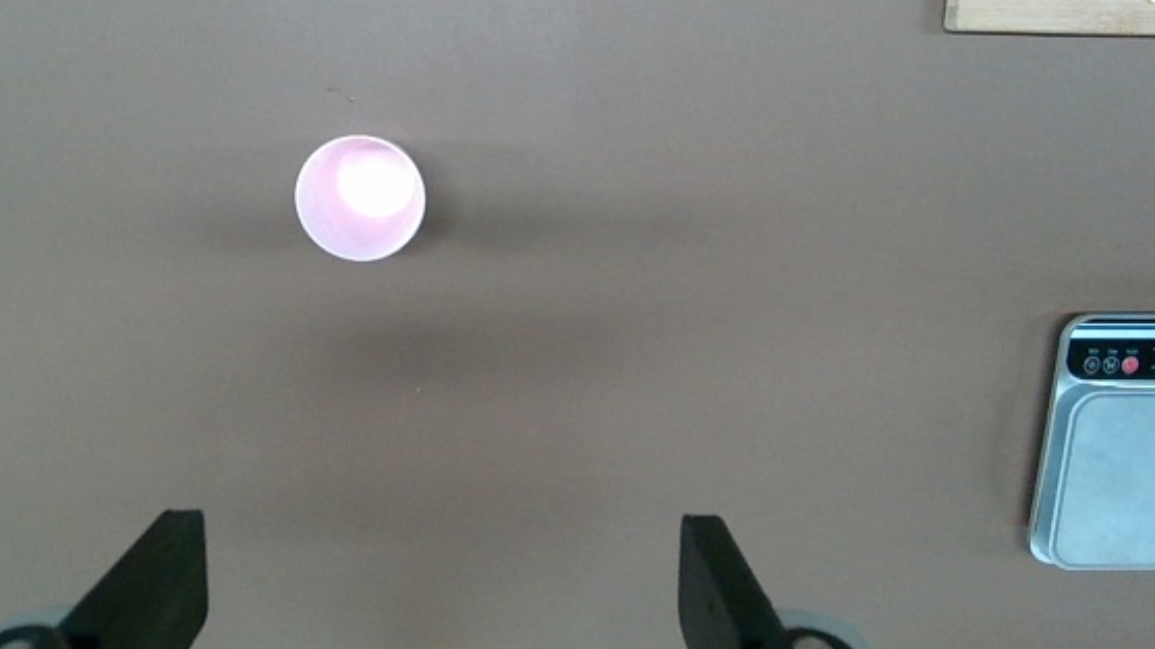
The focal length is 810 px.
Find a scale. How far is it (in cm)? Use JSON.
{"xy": [1093, 511], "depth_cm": 59.4}
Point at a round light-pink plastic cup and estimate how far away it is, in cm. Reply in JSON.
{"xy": [359, 198], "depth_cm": 54.9}
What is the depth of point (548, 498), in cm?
61.3
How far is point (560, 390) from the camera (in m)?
0.59
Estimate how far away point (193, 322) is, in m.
0.57
